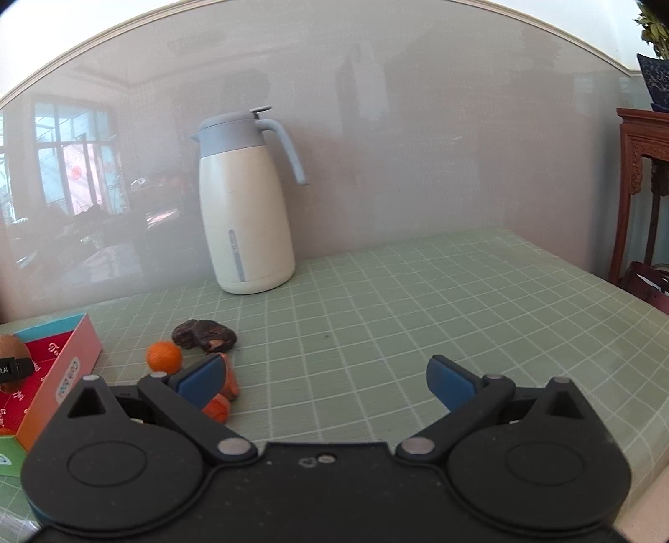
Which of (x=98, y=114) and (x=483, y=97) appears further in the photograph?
(x=483, y=97)

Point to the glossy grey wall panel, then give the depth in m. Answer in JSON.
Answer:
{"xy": [418, 146], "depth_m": 0.525}

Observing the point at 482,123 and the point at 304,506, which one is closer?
the point at 304,506

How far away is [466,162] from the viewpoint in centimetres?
54.9

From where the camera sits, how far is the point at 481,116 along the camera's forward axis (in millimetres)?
517

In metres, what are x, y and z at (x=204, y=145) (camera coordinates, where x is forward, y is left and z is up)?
(0.384, 0.174, 0.193)

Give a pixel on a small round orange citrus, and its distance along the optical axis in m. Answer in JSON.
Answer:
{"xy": [164, 355], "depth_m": 0.275}

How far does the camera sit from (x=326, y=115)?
48.1cm

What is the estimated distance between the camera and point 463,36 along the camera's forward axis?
0.445 meters

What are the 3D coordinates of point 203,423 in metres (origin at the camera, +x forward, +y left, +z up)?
(0.063, 0.029, -0.033)

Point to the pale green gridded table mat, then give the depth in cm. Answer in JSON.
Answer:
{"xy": [418, 301], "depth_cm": 36.9}

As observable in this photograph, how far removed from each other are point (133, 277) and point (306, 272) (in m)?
0.350

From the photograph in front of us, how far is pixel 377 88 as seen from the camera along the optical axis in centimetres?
47.4

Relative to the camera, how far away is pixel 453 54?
1.509ft

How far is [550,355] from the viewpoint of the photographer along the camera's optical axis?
232mm

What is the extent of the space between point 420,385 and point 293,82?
0.495m

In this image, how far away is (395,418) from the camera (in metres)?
0.214

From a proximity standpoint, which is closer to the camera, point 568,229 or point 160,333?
point 160,333

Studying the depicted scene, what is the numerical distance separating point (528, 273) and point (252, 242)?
0.400m

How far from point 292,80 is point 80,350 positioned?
0.517m
